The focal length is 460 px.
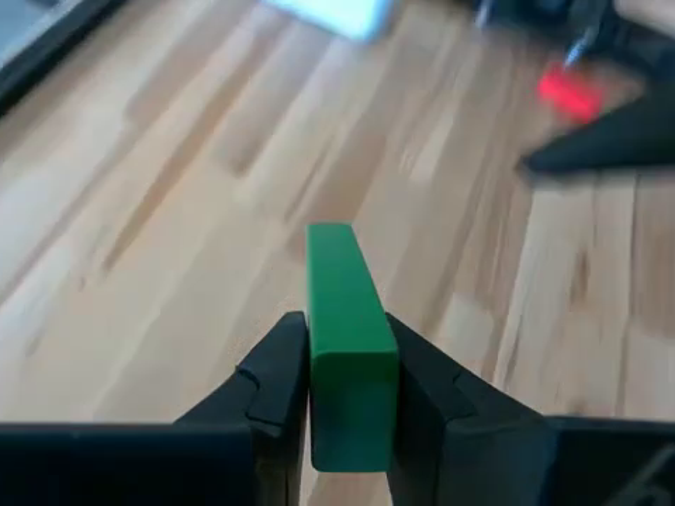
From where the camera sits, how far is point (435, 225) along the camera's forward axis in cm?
37.4

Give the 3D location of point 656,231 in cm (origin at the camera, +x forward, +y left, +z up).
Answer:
(42.5, -28.0, 1.9)

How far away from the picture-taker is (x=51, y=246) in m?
0.293

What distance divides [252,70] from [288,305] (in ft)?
0.746

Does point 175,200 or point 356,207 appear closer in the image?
point 175,200

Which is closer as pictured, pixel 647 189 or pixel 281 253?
pixel 281 253

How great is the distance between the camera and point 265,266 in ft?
1.062

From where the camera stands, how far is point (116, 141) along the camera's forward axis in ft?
1.125

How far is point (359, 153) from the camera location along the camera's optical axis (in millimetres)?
392

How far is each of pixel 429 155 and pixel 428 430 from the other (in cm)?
36.6

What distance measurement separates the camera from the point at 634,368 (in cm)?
35.3

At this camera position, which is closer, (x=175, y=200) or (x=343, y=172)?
(x=175, y=200)

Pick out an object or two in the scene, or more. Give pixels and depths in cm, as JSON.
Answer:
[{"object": "long green block", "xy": [346, 338], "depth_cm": 8.2}]

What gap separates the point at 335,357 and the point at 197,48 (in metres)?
0.409

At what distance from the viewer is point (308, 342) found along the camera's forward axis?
8.8cm

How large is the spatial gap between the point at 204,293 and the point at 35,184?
149 mm

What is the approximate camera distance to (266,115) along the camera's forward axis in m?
0.388

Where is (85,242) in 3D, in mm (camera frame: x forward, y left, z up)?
(301, 175, 7)
